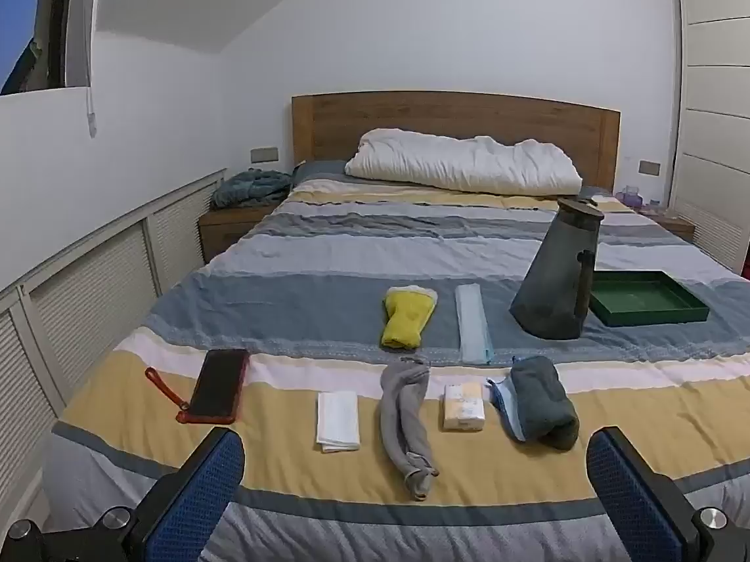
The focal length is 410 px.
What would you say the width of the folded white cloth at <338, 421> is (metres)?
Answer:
Around 0.051 metres across.
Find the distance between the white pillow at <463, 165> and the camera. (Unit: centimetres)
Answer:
Roughly 165.0 centimetres.
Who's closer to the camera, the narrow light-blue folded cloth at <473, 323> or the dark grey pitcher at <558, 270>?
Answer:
The nearer one is the dark grey pitcher.
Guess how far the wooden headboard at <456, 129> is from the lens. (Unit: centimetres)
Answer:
I'd estimate 193.0 centimetres.
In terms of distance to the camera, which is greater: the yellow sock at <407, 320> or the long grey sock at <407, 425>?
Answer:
the yellow sock
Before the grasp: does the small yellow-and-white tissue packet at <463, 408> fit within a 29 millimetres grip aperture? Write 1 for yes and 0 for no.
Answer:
0
